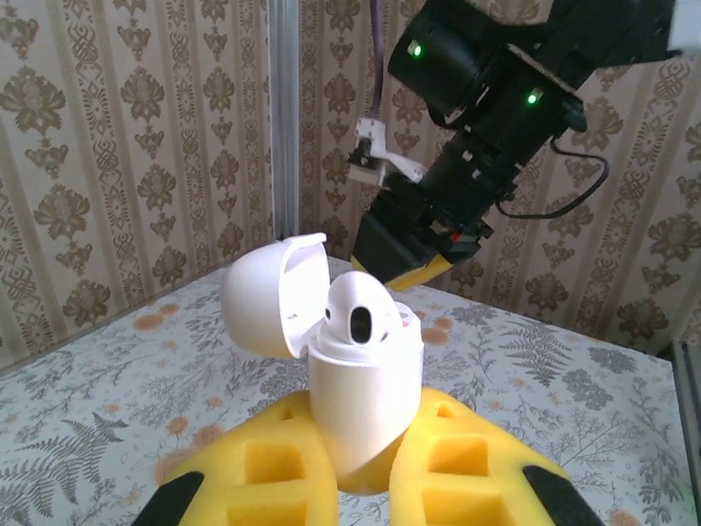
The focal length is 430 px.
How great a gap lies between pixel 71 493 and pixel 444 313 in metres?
0.509

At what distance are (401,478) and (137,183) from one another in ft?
2.206

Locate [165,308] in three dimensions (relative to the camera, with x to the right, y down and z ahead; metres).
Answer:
(-0.285, 0.068, 0.643)

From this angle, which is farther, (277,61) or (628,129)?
(277,61)

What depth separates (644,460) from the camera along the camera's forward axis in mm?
441

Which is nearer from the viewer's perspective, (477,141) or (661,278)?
(477,141)

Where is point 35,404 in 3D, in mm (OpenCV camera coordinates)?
(-349, 155, 462)

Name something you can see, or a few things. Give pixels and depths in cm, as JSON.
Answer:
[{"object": "charging case", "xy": [367, 384], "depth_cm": 6.9}]

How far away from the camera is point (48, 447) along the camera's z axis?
16.35 inches

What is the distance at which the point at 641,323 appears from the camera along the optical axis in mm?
654

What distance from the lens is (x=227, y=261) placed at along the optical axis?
83.5 centimetres

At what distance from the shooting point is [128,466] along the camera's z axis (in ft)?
1.318

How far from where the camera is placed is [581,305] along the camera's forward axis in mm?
691

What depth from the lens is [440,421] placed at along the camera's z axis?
74 millimetres

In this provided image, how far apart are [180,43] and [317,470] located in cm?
71.3

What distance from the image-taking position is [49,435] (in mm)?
428

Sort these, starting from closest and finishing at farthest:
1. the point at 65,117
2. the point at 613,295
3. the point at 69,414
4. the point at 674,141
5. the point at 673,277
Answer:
the point at 69,414
the point at 65,117
the point at 674,141
the point at 673,277
the point at 613,295

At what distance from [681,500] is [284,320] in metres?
0.512
